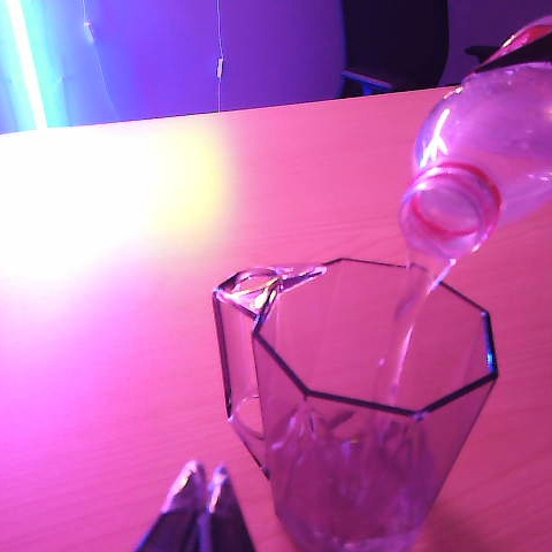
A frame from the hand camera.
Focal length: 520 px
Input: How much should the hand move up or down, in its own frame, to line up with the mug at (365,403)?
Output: 23 mm down
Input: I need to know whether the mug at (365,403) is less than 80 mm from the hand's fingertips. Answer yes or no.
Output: yes
